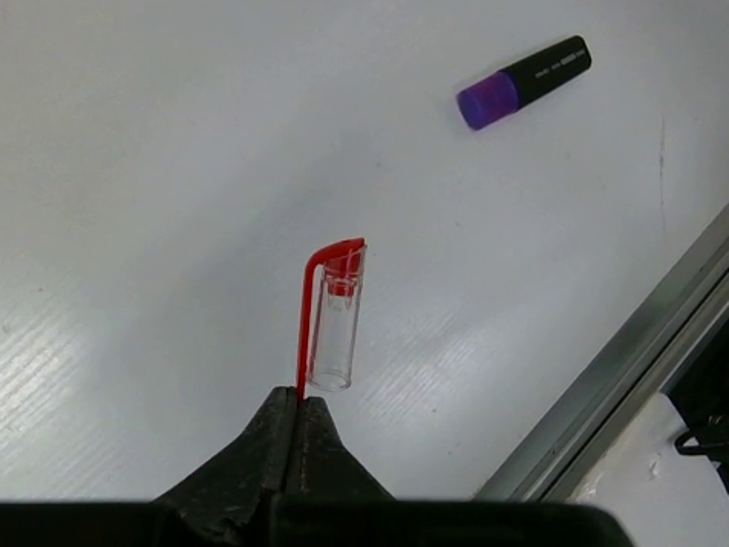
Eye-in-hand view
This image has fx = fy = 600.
What's the distance from my viewpoint to the purple-black marker in cm? Tell me briefly. It's 36.7 centimetres away.
Ignore everything else; how wide is the purple-black marker in cm? Tell me briefly. About 2.5 centimetres.
